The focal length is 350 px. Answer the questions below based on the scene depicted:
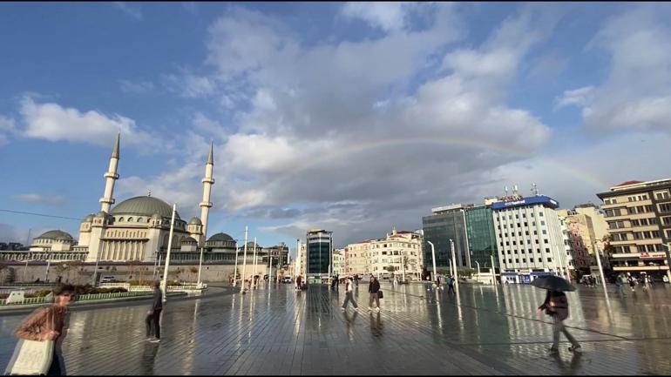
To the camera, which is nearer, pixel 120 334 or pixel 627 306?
pixel 120 334

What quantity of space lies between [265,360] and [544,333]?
866 cm

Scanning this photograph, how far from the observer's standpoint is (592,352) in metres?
8.47

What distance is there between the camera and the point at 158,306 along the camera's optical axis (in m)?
9.97

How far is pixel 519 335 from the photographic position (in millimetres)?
10586

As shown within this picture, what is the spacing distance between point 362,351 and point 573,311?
15.0m

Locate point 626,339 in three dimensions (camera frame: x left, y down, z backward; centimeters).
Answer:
(-828, 430, -1006)

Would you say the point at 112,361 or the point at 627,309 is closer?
the point at 112,361

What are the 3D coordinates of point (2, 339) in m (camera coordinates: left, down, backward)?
(10.16, 4.59, -10.76)

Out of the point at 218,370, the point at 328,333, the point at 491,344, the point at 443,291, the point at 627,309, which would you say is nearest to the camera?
the point at 218,370

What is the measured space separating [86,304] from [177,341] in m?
15.4

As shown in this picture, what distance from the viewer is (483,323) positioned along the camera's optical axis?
42.8 feet

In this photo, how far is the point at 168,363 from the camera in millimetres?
7340

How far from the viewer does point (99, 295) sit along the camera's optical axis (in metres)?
23.6

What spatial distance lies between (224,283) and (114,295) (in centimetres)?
5263

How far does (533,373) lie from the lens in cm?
652

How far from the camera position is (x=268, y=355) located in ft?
26.1

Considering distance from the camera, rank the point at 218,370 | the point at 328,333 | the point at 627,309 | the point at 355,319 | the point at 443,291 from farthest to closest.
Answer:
the point at 443,291 > the point at 627,309 > the point at 355,319 > the point at 328,333 > the point at 218,370

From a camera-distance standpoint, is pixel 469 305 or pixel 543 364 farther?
pixel 469 305

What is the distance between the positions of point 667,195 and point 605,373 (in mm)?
79907

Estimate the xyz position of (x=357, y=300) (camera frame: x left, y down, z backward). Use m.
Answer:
(-1.55, 7.84, -24.61)

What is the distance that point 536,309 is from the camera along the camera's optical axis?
18.2 m

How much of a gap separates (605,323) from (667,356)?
19.7 ft
